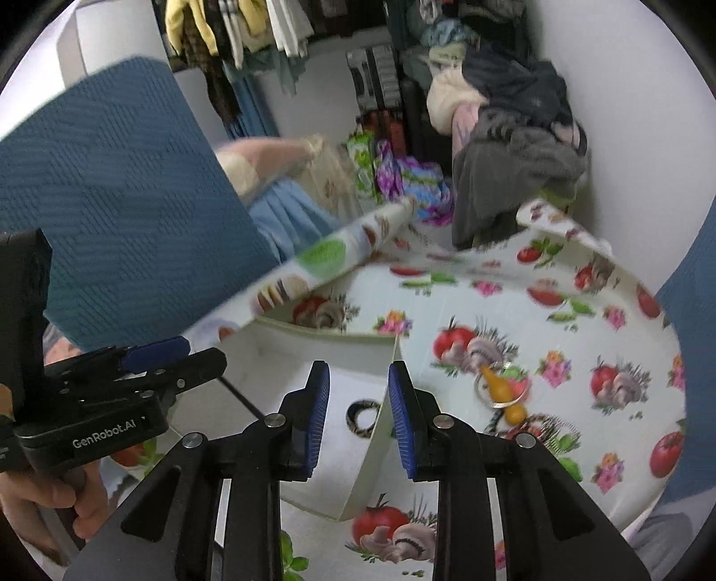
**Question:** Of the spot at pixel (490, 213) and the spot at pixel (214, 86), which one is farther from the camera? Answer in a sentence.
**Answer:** The spot at pixel (214, 86) is farther.

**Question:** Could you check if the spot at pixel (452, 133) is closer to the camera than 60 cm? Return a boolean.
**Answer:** False

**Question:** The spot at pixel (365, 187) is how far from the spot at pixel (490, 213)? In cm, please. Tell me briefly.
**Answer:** About 86.6 cm apart.

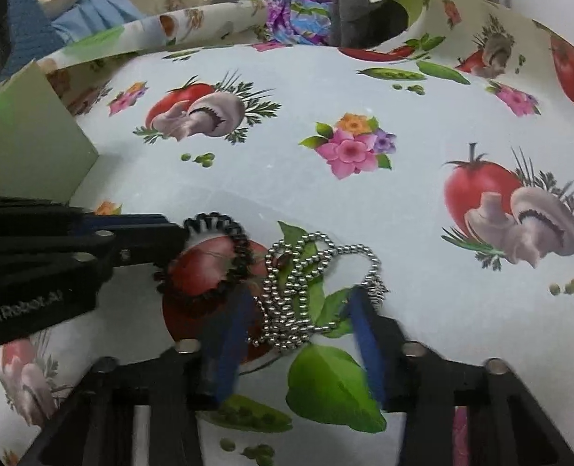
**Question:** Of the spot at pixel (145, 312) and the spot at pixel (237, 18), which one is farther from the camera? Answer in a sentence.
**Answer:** The spot at pixel (237, 18) is farther.

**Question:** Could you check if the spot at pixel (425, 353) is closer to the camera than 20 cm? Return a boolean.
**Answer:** True

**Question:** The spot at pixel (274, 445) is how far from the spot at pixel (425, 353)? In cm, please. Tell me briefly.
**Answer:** About 7.9 cm apart.

